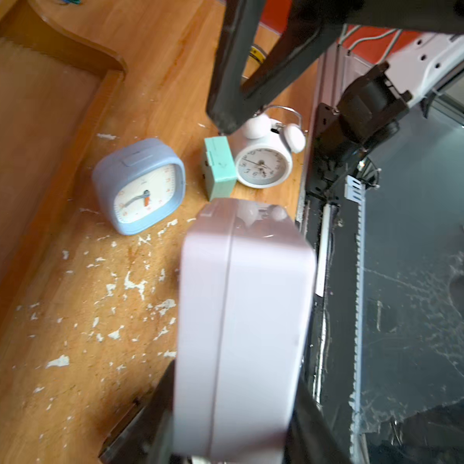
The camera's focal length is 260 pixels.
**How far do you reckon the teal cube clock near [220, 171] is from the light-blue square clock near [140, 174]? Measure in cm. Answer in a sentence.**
The direct distance between the teal cube clock near [220, 171] and the light-blue square clock near [140, 174] works out to 10.0 cm.

